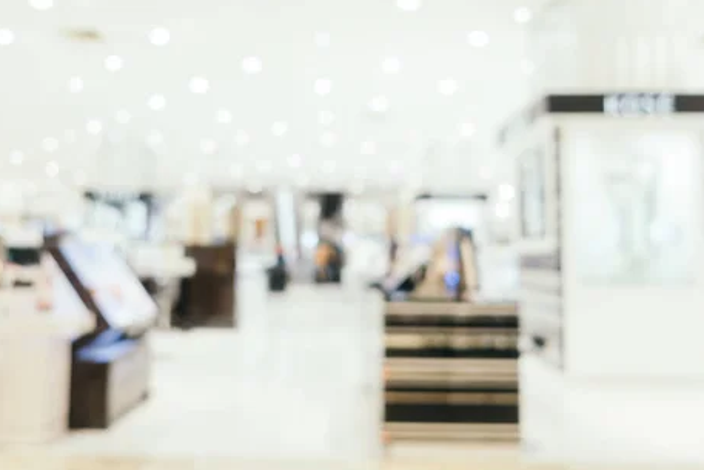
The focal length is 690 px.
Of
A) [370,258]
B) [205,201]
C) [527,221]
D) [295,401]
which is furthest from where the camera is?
[205,201]

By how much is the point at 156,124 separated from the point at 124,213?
10.1m

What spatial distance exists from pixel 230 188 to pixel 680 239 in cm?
1966

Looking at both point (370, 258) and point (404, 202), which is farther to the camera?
point (404, 202)

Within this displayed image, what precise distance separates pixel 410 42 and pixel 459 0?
1474 millimetres

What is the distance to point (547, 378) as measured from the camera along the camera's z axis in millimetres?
5878

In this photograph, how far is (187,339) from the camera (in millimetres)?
7677

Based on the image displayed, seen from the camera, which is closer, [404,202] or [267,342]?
[267,342]

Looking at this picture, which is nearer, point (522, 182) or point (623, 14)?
point (623, 14)

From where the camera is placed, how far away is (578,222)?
6.24 meters

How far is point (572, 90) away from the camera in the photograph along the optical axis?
20.8ft

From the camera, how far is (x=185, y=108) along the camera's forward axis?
1226 centimetres

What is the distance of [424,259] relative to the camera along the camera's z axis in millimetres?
3871

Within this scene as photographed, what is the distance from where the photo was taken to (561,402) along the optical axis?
4.90 metres

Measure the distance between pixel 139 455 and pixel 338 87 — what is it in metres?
8.13

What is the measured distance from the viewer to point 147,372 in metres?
4.52

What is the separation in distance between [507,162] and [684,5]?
11778mm

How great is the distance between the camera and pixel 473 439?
3.42 metres

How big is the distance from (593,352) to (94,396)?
13.8 feet

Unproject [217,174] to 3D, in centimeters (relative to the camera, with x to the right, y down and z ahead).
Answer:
(-414, -186, 2115)

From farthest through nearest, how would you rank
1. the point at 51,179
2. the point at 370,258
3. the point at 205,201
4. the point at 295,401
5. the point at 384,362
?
the point at 51,179, the point at 205,201, the point at 370,258, the point at 295,401, the point at 384,362

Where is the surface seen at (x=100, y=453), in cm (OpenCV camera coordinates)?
(-121, 105, 331)

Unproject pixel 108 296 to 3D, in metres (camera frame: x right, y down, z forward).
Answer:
(-1.41, 0.36, 3.95)
